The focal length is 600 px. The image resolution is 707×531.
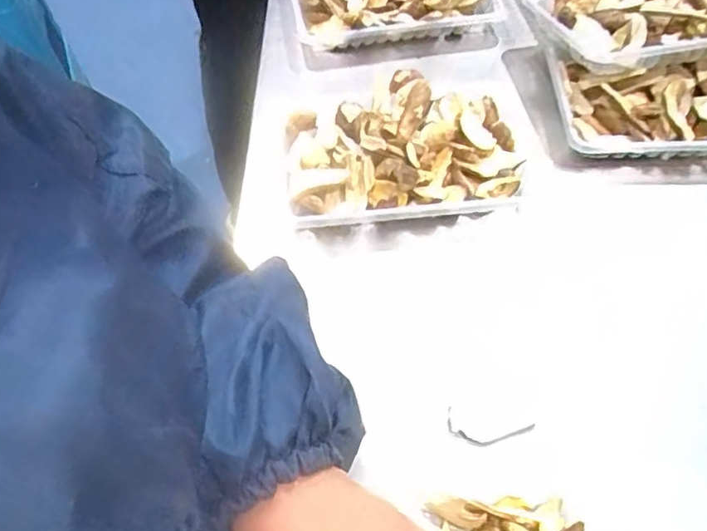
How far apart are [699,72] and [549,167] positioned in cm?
16.4

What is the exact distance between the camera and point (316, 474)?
0.951 ft

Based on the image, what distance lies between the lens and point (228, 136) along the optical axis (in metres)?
1.228

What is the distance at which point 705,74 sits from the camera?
1.820ft

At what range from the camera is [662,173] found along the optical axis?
0.527m

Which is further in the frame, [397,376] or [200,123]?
[200,123]

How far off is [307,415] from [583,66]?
1.390 ft

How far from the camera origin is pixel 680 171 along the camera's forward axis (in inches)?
20.86

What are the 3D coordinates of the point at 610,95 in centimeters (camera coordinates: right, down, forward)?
(21.9, -14.5, 54.0)

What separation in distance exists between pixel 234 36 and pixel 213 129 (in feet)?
0.753

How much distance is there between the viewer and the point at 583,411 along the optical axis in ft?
1.437

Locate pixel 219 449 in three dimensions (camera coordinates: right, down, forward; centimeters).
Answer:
(-6.1, 8.4, 26.6)

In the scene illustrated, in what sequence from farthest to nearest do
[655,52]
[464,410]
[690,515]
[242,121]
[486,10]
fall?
[242,121], [486,10], [655,52], [464,410], [690,515]

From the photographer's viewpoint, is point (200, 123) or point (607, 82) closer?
point (607, 82)

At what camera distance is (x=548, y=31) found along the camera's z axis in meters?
0.589

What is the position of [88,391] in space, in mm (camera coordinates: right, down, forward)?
(-82, 39, 178)

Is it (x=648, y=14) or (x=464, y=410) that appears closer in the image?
(x=464, y=410)

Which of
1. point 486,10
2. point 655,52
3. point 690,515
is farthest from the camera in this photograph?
point 486,10

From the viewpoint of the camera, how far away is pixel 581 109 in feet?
1.811

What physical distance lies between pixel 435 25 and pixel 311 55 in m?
0.127

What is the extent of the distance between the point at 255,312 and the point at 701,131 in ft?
1.385

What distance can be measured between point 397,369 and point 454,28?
1.178ft

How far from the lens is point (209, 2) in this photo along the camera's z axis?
107.5 centimetres
